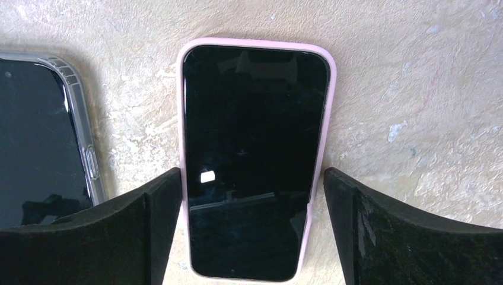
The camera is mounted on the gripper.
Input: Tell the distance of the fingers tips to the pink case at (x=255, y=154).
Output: 1.5 centimeters
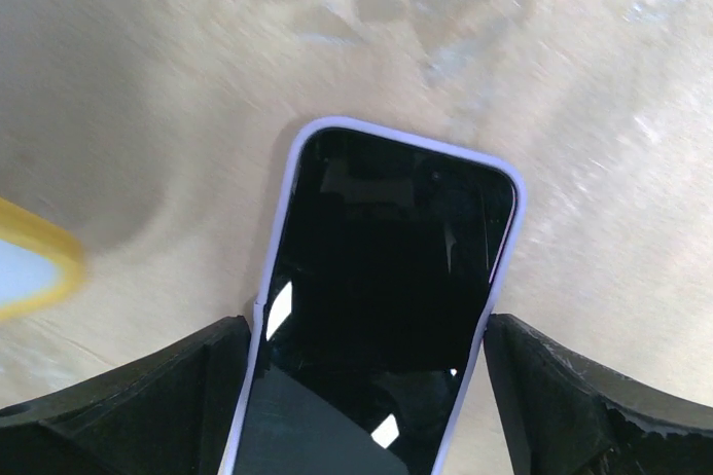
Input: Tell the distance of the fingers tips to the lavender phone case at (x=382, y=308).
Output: 0.8 centimeters
